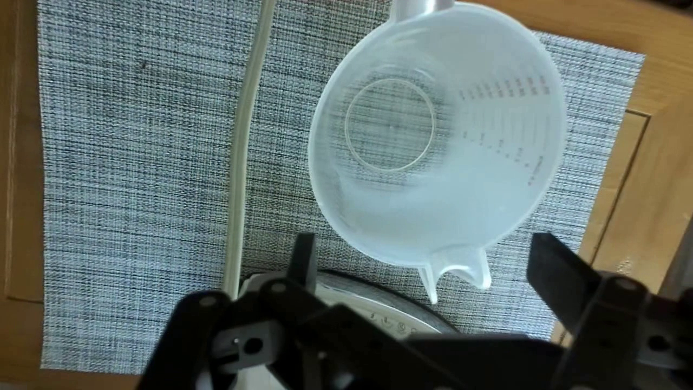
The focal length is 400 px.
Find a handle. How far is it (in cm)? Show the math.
Location: (461, 260)
Edges: (422, 281), (487, 262)
Size in pixels = √((487 − 422)² + (281 − 262)²) = 68 px
Physical size ≈ 3.8 cm
Distance = focal length × physical size ÷ size in pixels = 400 × 3.8 ÷ 68 = 22.4 cm
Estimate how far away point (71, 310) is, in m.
0.319
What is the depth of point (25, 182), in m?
0.290
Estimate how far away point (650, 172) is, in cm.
34.1
